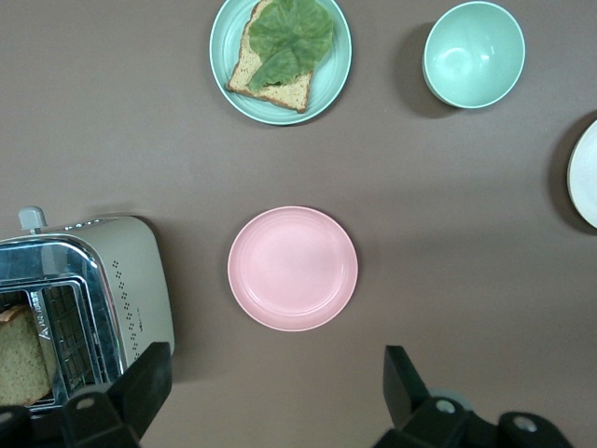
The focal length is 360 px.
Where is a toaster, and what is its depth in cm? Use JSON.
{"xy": [90, 279], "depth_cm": 39.3}
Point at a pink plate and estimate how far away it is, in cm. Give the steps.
Pixel: (293, 268)
Edges: (248, 224), (337, 313)
Apparent size = √((337 − 248)² + (313 − 224)²) = 126 px
Real size ≈ 19.6 cm
Depth = focal length × real size ÷ apparent size = 360 × 19.6 ÷ 126 = 56.0 cm
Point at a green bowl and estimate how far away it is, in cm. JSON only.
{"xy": [473, 55], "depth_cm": 51.2}
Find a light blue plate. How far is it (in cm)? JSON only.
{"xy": [330, 75], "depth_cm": 51.8}
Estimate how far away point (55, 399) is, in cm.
42.5
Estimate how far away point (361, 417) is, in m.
0.616
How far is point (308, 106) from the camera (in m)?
0.522
